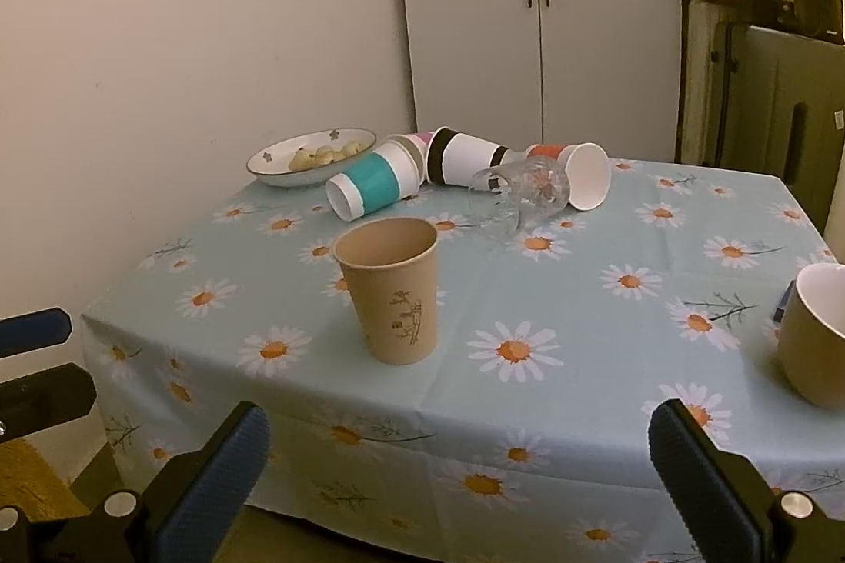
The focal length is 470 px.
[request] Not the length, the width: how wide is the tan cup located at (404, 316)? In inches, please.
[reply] ~2.2 inches
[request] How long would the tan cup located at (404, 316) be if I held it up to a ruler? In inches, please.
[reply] ~4.0 inches
